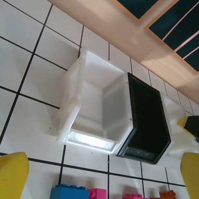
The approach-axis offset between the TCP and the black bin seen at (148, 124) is 28.0 cm.
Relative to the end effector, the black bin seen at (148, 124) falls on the right.
